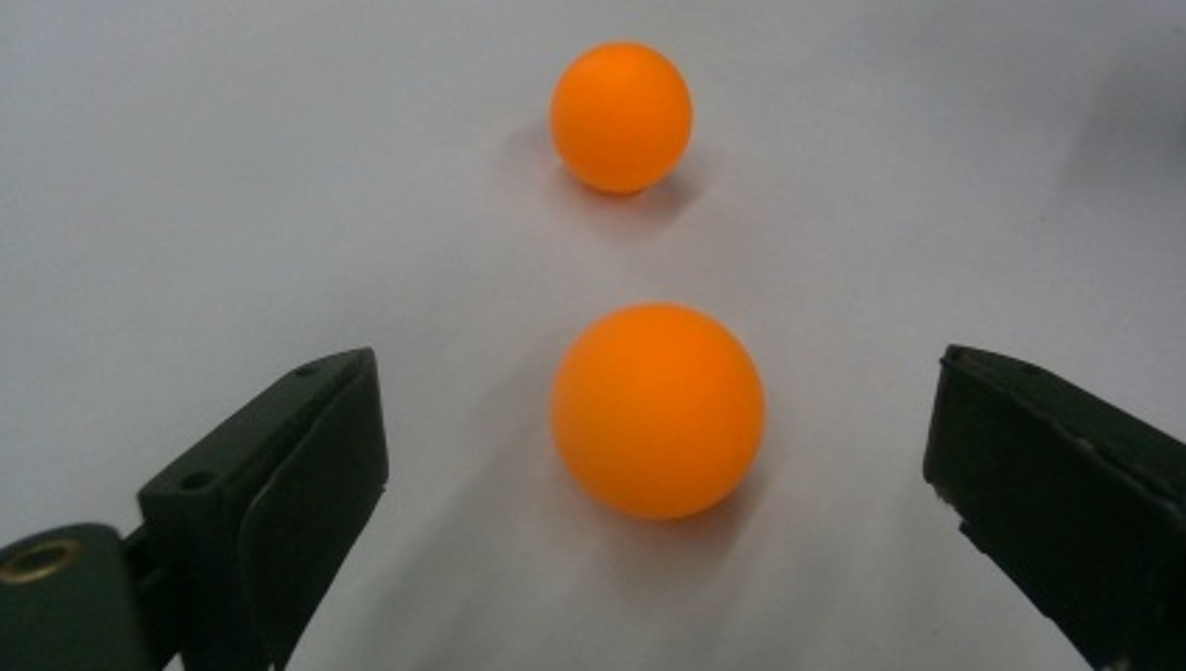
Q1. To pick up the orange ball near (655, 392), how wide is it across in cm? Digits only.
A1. 3.7

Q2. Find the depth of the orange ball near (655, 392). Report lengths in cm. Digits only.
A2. 10.0

